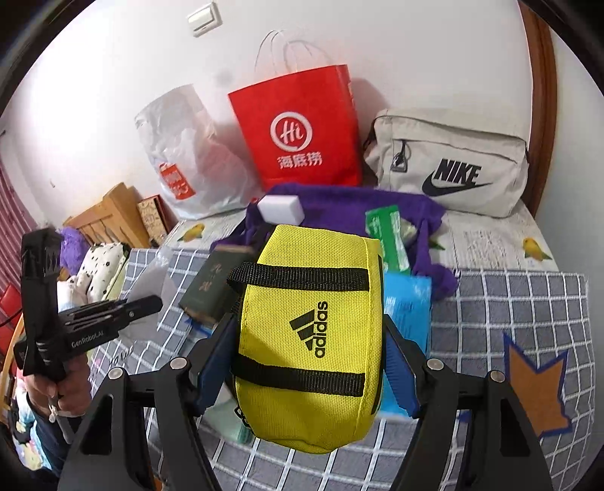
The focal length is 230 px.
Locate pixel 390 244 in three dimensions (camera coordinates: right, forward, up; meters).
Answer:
(0.120, 0.321, 0.018)

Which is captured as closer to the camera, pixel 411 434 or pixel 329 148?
pixel 411 434

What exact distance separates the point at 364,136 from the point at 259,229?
12.94 inches

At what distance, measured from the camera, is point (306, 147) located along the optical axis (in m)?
0.425

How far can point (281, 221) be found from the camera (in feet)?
1.436

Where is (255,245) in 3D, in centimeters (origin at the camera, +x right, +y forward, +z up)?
(-9.2, 41.1, 2.1)

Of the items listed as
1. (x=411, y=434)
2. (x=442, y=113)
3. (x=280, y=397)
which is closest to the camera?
(x=280, y=397)

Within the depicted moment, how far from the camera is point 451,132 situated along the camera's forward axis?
31.8 cm

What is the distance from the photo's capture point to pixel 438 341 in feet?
0.756

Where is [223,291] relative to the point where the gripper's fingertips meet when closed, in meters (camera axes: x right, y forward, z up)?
(-0.110, 0.159, -0.009)

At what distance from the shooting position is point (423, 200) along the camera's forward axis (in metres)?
0.369

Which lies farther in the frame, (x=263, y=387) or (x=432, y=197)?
(x=432, y=197)

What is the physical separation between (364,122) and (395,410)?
0.546m

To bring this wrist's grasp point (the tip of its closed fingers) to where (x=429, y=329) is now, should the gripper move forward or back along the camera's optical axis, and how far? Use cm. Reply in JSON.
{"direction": "forward", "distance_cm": 11.5}

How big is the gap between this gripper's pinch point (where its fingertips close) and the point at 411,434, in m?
0.182

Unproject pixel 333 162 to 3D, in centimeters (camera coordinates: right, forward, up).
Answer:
(5.3, 43.6, 18.8)

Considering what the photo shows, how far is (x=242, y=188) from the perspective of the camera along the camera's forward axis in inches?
20.45

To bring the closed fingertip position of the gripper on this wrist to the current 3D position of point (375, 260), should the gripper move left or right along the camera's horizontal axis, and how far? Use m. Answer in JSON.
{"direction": "right", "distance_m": 0.032}

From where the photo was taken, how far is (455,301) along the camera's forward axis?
0.257 metres

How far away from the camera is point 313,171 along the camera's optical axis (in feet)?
1.523

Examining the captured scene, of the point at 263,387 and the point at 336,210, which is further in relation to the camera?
the point at 336,210

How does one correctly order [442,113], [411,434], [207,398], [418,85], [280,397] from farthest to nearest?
[418,85], [442,113], [411,434], [280,397], [207,398]

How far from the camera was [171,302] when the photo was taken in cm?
37.8

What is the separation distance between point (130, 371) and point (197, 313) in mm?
204

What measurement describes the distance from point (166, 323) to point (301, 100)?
18.37 inches

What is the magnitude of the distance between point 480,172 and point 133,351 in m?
0.704

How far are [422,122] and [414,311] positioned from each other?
0.340 m
